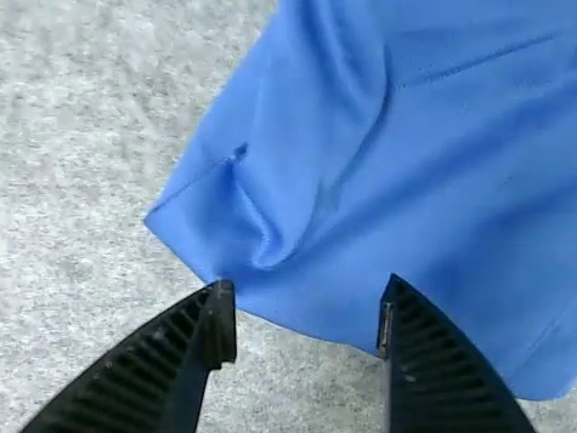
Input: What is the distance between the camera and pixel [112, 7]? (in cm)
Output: Looks like 17.2 centimetres.
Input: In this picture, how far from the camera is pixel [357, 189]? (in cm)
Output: Depth: 16.9 centimetres.
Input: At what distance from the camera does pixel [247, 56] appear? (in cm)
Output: Around 17.8 centimetres.
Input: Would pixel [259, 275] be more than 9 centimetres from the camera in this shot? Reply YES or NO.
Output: YES
